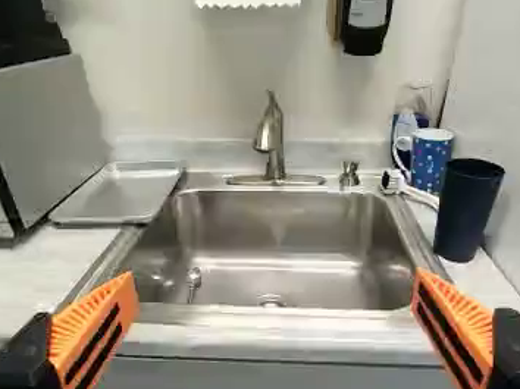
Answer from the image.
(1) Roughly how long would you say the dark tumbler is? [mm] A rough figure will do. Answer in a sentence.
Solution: Taking its longest dimension, the dark tumbler measures about 183 mm.
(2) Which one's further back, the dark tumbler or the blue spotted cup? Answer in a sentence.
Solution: Of the dark tumbler and the blue spotted cup, the one with the larger depth is the blue spotted cup.
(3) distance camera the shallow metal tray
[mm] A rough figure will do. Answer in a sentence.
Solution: The picture puts the shallow metal tray at a depth of 874 mm.
